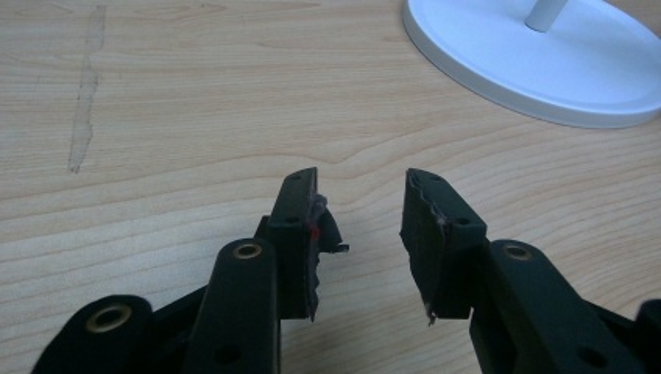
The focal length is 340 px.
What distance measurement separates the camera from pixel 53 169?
0.505 feet

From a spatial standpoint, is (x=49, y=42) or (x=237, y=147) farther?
(x=49, y=42)

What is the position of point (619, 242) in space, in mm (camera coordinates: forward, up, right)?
(164, -27, 141)

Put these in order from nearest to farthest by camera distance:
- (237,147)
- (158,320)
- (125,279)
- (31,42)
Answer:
(158,320) → (125,279) → (237,147) → (31,42)

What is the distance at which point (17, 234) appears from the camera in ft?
0.441

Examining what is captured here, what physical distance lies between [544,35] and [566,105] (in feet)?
0.292

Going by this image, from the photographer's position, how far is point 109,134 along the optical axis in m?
0.169

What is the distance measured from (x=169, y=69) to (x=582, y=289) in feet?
0.802

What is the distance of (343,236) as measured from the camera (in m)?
0.150

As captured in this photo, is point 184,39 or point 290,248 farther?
point 184,39

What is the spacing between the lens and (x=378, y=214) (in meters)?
0.159

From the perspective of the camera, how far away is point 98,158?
0.160 metres

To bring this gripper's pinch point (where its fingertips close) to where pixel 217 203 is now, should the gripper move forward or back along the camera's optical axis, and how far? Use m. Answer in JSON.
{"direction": "forward", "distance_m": 0.041}

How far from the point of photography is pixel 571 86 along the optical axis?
22.1cm

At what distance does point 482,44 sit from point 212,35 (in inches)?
7.39

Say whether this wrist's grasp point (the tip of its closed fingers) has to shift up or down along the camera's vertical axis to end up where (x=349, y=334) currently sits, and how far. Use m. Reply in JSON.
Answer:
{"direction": "down", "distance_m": 0.053}

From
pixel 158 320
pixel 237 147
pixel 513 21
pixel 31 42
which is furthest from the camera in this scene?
pixel 513 21

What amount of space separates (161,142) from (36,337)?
93mm

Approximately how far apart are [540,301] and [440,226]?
0.025 meters

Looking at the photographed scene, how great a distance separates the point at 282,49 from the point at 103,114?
115 mm

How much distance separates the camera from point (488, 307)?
6.9 cm

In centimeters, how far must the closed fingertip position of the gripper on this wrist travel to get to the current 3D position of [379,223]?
4.8

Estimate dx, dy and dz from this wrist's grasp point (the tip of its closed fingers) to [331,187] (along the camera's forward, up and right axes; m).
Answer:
(0.053, 0.002, -0.010)

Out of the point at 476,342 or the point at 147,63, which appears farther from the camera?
the point at 147,63

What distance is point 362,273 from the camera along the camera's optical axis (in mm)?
141

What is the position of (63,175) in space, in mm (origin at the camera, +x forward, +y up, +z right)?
(153, 6, -122)

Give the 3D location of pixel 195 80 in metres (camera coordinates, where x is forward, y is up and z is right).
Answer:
(0.200, 0.063, -0.080)
